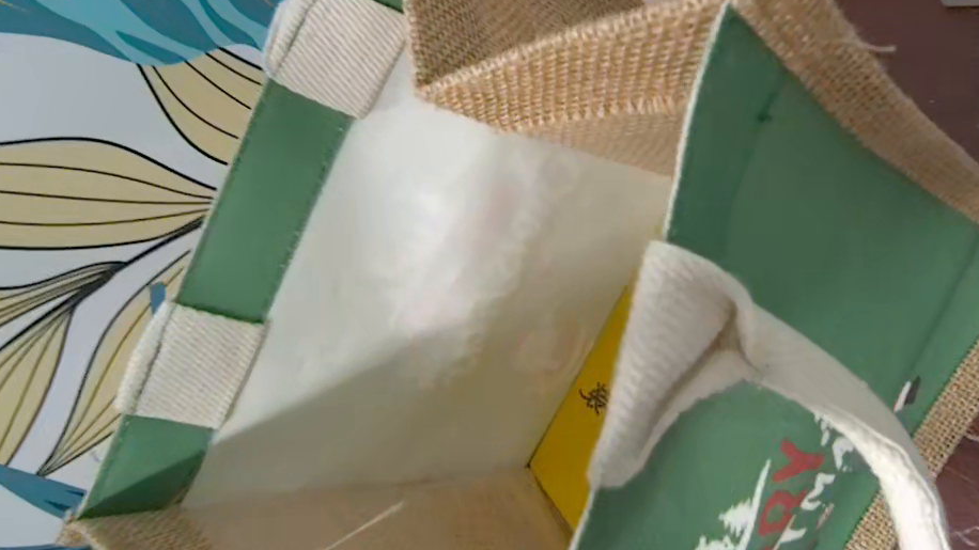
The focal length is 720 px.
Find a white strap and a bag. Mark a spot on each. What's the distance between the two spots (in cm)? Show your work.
White strap: at (333, 42), depth ≈ 23.2 cm
Bag: at (391, 313), depth ≈ 28.8 cm
Offset across the image ≈ 9.1 cm
Depth offset = 28.8 - 23.2 = 5.6 cm
Distance = √(offset across the image² + depth offset²) = √(9.1² + 5.6²) = 10.7 cm
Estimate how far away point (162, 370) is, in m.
0.240
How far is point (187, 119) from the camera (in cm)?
46.9
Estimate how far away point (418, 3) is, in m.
0.191
